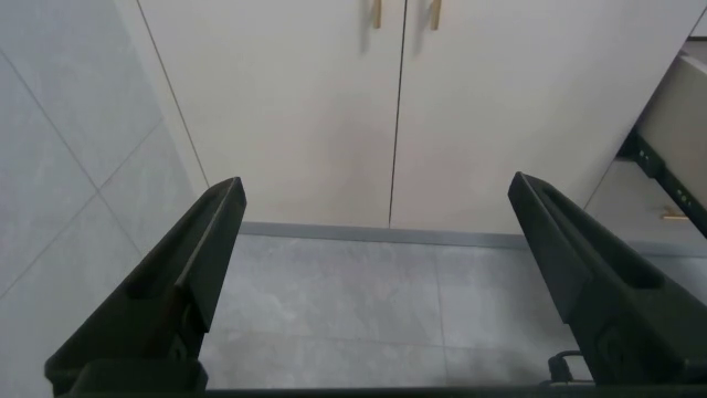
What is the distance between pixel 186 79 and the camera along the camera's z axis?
24.78 inches

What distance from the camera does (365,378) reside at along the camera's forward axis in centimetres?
75.3

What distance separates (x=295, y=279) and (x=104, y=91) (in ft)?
1.932

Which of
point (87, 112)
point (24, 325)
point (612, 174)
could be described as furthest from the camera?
point (612, 174)

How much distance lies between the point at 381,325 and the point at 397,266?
170mm

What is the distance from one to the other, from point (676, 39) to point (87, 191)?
88.5cm

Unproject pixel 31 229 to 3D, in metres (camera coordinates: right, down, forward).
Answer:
(-0.390, 0.034, 0.427)

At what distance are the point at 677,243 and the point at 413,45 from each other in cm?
79.9

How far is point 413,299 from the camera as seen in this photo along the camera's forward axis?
0.878 meters

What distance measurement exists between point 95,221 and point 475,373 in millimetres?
761

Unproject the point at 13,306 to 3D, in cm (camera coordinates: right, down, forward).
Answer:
(-39.6, 12.3, 41.0)

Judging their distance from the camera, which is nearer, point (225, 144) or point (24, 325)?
point (24, 325)

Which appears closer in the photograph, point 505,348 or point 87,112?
point 87,112

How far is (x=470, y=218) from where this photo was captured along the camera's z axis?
2.692 ft

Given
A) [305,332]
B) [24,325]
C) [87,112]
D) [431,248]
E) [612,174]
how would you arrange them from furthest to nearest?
[431,248] > [305,332] > [612,174] > [87,112] > [24,325]

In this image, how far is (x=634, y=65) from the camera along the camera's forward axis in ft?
1.791

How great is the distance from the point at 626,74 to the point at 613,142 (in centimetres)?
13.4

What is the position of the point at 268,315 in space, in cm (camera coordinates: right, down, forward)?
(-20.3, 27.6, 86.3)

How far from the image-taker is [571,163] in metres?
0.685

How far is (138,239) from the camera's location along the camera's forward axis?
0.631 m

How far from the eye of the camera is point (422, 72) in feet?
1.912

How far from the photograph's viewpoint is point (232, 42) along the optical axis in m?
0.574

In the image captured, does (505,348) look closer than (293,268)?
Yes
